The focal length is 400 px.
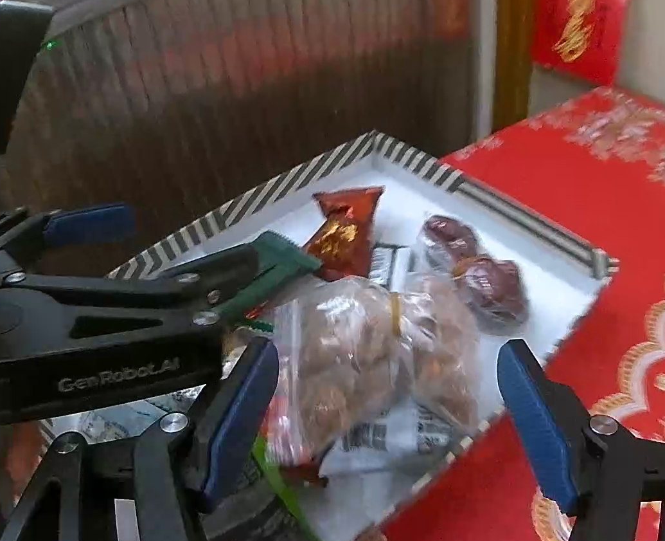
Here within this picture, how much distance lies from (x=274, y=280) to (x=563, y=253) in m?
0.179

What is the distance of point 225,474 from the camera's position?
2.95 inches

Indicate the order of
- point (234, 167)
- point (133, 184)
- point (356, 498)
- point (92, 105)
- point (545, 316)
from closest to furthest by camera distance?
point (356, 498), point (545, 316), point (92, 105), point (133, 184), point (234, 167)

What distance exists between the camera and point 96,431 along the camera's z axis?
6.92 inches

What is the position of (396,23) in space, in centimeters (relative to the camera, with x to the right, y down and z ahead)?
(7.9, -33.9, 46.3)

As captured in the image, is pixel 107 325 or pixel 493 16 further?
pixel 493 16

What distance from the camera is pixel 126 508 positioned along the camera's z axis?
0.170m

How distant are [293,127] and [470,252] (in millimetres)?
340

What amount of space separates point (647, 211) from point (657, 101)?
0.333 meters

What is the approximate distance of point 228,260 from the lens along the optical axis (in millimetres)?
150

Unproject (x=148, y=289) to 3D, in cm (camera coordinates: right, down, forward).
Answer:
(-5.6, 0.6, 11.2)

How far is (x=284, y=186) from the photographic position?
302 millimetres

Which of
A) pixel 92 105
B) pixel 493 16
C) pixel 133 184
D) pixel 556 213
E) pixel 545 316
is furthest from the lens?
pixel 493 16

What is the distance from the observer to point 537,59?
0.557 meters

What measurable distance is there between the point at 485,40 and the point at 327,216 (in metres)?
0.508

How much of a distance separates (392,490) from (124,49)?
16.53 inches

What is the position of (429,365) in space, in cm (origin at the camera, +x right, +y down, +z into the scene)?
(3.8, 3.8, 15.2)

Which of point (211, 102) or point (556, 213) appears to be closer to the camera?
point (556, 213)

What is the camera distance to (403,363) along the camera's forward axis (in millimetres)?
154

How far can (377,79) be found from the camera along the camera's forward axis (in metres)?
0.504

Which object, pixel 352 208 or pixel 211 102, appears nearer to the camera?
pixel 352 208

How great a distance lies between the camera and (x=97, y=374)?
87 millimetres

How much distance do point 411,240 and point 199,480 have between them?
0.232 meters
